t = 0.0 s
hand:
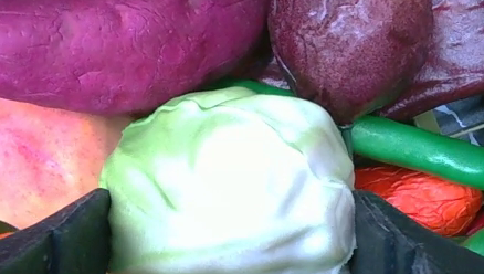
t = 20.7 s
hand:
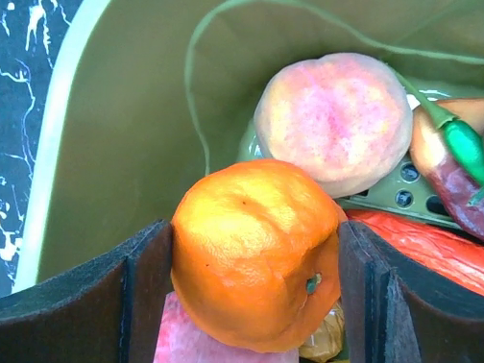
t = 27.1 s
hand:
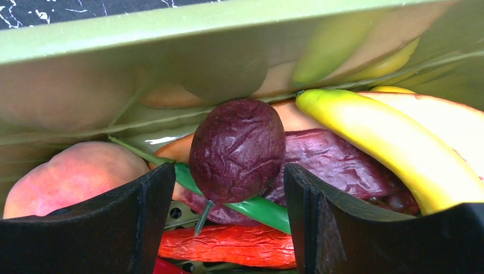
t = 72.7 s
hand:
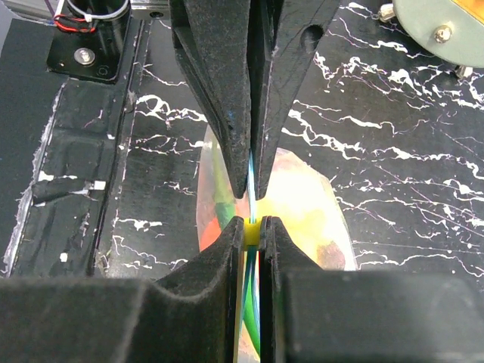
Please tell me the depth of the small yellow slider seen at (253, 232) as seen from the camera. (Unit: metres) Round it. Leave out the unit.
0.13
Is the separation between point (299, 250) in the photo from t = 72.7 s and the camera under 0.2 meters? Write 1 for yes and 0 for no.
1
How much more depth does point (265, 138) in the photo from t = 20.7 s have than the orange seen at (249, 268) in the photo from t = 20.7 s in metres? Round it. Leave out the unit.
0.07
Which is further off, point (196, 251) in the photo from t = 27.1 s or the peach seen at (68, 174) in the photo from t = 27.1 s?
point (196, 251) in the photo from t = 27.1 s
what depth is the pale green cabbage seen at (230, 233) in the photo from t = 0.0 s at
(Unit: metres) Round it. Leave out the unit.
0.12
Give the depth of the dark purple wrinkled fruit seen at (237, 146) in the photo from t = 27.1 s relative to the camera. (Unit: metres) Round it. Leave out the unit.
0.12
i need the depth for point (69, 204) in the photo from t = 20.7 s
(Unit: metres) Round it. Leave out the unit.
0.14
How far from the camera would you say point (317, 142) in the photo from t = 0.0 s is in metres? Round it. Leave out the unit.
0.13
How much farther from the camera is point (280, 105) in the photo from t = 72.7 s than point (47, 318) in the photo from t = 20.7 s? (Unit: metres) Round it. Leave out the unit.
0.06
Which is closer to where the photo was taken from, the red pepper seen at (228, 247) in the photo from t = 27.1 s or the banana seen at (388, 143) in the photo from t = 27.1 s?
banana
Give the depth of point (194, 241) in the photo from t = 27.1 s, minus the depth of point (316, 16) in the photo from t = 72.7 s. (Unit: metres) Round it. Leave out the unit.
0.08
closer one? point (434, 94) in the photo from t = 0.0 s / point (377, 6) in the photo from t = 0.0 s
point (377, 6) in the photo from t = 0.0 s
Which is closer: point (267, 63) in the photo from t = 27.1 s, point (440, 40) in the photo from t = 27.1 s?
point (267, 63) in the photo from t = 27.1 s
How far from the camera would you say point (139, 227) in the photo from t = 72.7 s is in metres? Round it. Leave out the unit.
0.34
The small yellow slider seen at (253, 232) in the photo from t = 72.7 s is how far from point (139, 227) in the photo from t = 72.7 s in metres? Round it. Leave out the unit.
0.23
